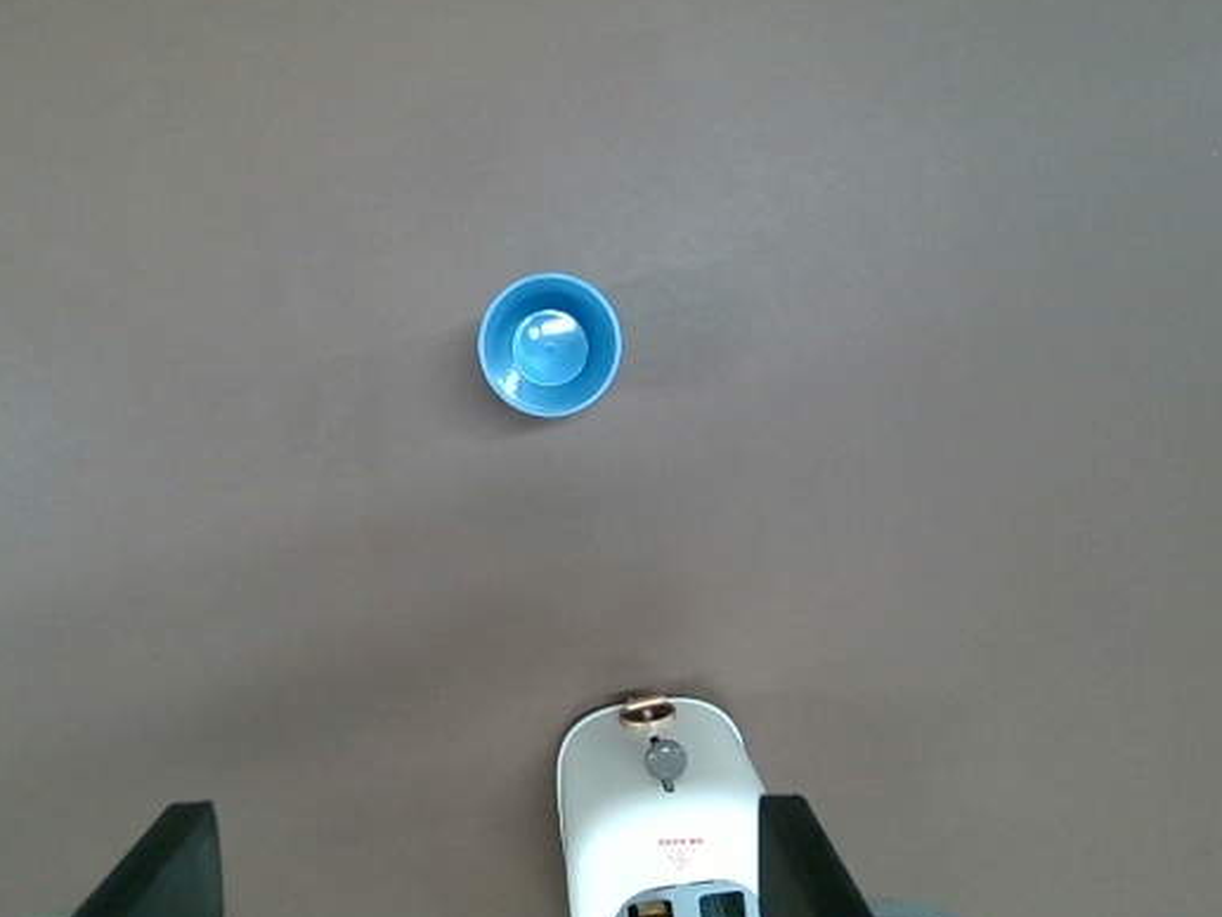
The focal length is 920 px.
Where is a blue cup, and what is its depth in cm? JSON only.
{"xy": [551, 334], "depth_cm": 61.0}
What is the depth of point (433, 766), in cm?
67.6
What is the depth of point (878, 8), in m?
0.598
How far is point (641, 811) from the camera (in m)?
0.518
